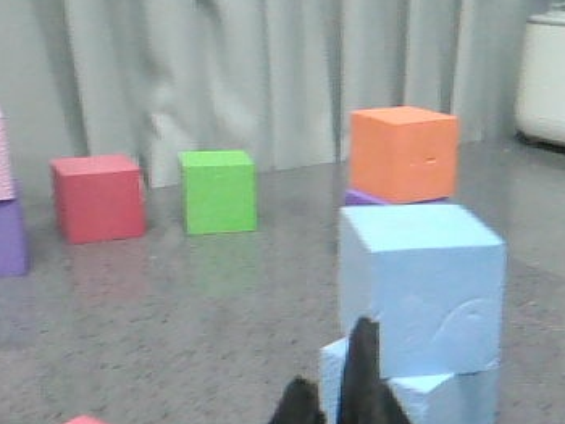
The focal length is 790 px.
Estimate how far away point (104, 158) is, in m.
0.691
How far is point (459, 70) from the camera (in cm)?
107.1
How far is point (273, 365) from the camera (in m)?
0.469
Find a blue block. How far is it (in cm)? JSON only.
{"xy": [422, 266], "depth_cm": 32.0}
